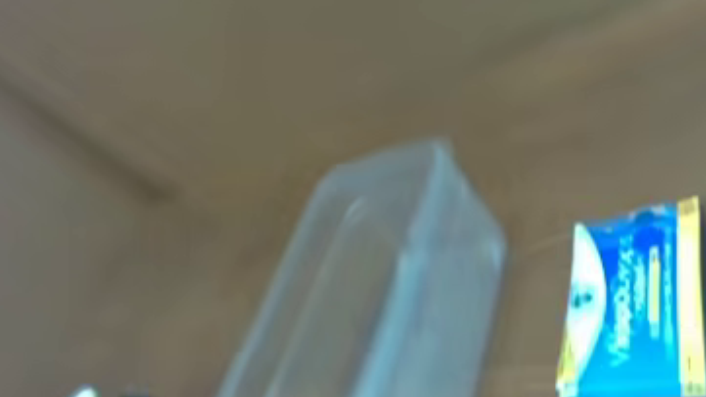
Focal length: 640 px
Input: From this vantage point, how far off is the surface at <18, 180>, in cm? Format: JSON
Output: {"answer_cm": 104.8}
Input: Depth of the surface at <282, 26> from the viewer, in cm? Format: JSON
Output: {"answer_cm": 76.1}
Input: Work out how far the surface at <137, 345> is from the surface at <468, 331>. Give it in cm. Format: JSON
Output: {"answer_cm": 52.5}
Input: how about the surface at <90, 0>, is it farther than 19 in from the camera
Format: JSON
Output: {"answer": true}
